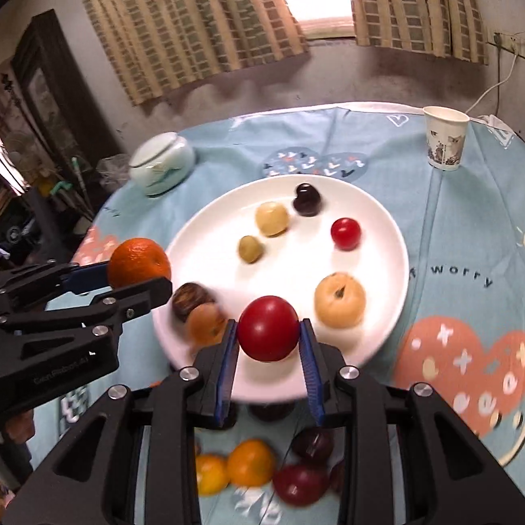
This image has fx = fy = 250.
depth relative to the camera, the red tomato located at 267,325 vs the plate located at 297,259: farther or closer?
closer

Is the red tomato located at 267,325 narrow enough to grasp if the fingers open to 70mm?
yes

